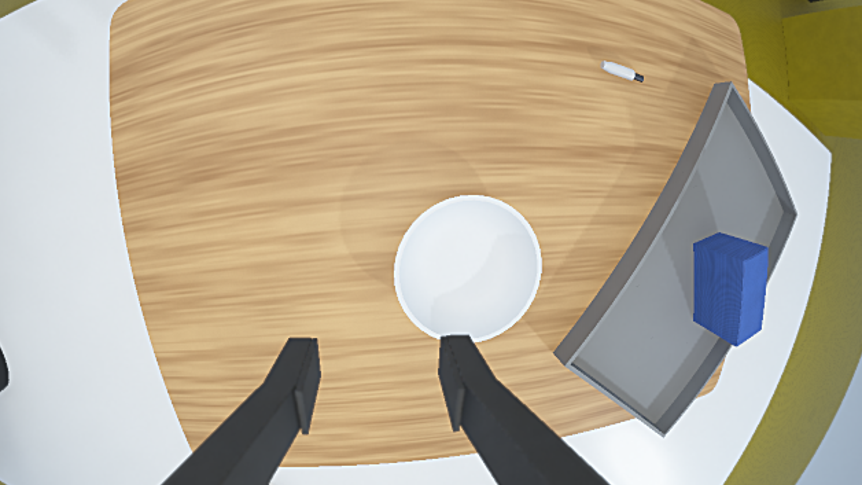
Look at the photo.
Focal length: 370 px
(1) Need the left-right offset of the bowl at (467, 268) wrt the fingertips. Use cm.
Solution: Right 5.8 centimetres
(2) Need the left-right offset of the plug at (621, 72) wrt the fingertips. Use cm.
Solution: Right 17.0 centimetres
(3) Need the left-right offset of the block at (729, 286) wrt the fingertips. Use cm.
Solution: Right 27.1 centimetres
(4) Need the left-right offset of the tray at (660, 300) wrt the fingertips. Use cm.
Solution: Right 23.5 centimetres
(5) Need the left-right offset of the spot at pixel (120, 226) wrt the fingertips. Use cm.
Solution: Left 19.0 centimetres
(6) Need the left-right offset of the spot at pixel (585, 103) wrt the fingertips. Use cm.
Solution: Right 14.2 centimetres
